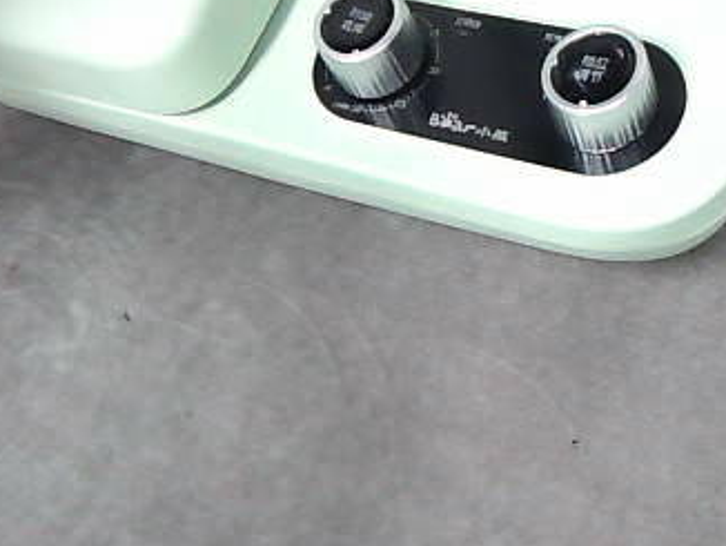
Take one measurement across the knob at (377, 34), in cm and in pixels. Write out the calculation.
Real size ~ 3.1 cm
Edge pixels: (330, 68), (408, 13)
Size in the image = sqrt((408 - 330)**2 + (68 - 13)**2) = 95 px
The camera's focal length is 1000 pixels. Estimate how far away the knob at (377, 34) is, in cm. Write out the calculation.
Distance from the camera = focal length * real size / size in the image = 1000 * 3.1 / 95 = 32.6 cm
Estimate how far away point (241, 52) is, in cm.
35.9
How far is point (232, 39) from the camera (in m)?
0.354
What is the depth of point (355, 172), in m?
0.341
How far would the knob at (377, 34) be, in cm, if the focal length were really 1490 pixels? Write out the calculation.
Distance from the camera = focal length * real size / size in the image = 1490 * 3.1 / 95 = 48.6 cm
